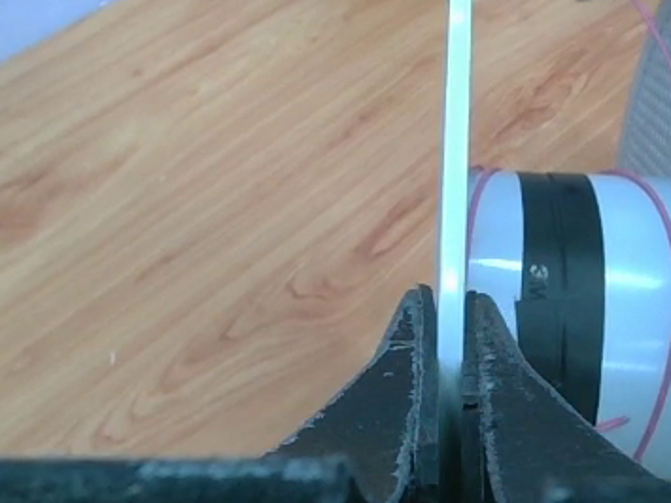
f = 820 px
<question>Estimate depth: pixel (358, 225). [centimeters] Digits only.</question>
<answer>45.3</answer>
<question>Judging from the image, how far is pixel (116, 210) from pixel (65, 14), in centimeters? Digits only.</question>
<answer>22.1</answer>
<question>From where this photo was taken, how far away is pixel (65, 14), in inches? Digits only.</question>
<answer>25.2</answer>
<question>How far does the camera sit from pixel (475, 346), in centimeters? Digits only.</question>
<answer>11.2</answer>
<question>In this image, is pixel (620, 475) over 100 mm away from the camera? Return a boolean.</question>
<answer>False</answer>
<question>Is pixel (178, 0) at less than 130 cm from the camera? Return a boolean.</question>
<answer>True</answer>
